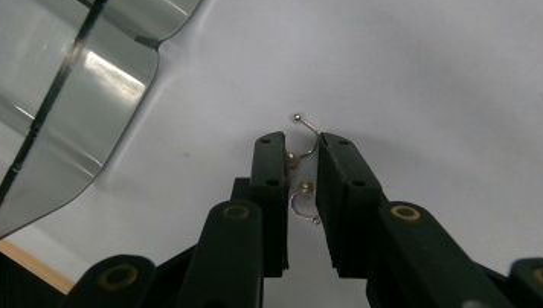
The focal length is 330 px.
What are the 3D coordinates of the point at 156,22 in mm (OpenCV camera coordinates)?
(-37, -43, 106)

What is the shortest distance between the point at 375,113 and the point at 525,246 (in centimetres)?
7.0

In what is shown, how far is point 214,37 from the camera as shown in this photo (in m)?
0.106

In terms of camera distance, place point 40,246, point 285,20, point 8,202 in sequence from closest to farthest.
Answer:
point 8,202 → point 285,20 → point 40,246

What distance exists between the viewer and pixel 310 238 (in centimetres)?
11.8

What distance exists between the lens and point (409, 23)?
3.97 inches

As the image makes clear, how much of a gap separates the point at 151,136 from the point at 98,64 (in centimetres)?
2.9

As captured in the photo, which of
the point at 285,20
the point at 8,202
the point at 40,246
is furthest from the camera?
the point at 40,246

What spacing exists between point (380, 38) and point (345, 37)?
0.011 meters

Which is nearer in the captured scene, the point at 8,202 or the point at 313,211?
the point at 8,202

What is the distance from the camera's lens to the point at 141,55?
0.357 ft

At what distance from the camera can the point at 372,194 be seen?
0.072 m

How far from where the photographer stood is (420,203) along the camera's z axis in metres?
0.112

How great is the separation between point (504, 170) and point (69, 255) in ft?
0.524

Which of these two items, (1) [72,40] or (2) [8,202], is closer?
(2) [8,202]

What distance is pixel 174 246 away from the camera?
123mm

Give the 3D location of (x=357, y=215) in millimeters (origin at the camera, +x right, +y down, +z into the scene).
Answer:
(19, 14, 74)

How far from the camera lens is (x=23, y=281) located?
8.56 inches

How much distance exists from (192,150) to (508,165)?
105mm

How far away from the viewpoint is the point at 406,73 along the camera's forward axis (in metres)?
0.104

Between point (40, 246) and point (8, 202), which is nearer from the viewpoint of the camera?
point (8, 202)

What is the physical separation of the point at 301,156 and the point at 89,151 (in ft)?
0.246

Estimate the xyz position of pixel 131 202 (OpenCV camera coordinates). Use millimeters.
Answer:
(-51, 18, 121)
